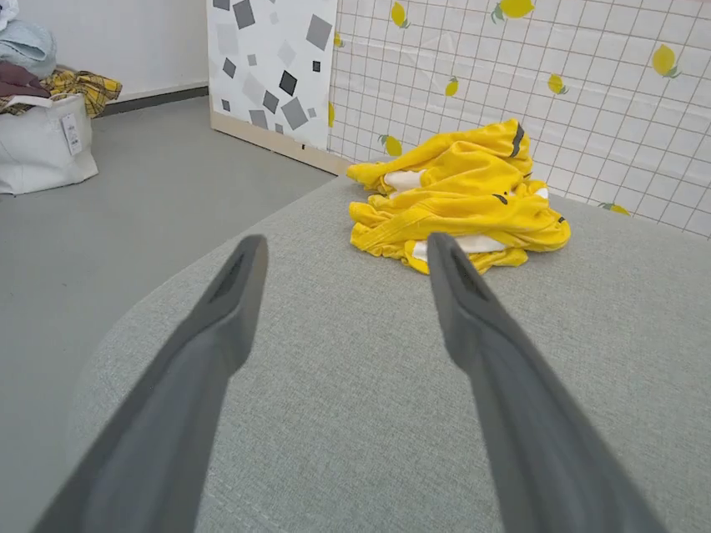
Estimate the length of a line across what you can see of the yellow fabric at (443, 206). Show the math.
Real size ≈ 17.4 cm
Edges: (354, 225), (545, 186)
Size in the image = √((545 − 354)² + (225 − 186)²) = 195 px
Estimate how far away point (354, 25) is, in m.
1.089
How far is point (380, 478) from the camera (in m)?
0.214
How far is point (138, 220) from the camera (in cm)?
104.1
